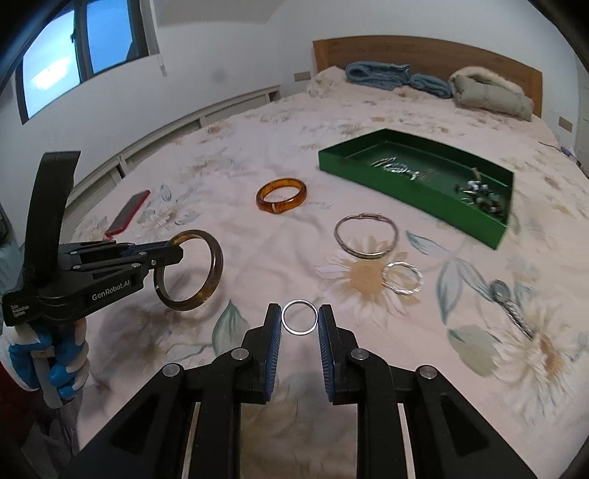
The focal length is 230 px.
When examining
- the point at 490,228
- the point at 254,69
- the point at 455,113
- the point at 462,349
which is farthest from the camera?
the point at 254,69

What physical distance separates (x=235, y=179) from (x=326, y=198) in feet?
0.670

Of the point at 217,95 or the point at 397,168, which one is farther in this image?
the point at 217,95

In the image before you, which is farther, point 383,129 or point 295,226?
point 383,129

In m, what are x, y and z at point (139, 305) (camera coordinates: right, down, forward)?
(-0.199, 0.067, 0.226)

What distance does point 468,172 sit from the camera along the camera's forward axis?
317 millimetres

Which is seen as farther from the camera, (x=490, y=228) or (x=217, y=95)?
(x=217, y=95)

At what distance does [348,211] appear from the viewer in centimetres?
27.5

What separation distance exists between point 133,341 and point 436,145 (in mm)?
586

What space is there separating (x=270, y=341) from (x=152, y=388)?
5.1cm

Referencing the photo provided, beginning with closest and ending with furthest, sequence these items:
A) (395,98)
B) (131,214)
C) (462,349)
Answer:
(462,349)
(131,214)
(395,98)

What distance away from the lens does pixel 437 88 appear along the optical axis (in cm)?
91.1

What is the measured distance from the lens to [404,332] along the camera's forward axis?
0.155 metres

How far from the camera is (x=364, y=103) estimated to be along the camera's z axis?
0.877 meters

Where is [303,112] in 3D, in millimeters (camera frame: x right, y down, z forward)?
(15, -582, 832)

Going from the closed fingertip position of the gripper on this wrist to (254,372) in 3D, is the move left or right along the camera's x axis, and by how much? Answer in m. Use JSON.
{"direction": "left", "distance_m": 0.017}

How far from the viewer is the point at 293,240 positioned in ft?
0.835

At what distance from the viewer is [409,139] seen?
40.2 centimetres

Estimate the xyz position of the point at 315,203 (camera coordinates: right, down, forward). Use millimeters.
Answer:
(21, -63, 298)

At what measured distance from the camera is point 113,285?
10.7cm

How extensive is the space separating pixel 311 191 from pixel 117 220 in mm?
481

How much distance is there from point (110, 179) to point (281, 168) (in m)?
1.208

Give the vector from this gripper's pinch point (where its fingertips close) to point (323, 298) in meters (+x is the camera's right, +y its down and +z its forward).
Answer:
(0.019, 0.004, 0.063)

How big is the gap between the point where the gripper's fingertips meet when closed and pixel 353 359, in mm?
58

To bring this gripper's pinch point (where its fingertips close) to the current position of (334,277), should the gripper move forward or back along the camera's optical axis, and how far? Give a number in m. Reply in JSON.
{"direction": "forward", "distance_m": 0.077}

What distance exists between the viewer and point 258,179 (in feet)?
1.272

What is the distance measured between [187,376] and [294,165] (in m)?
0.394
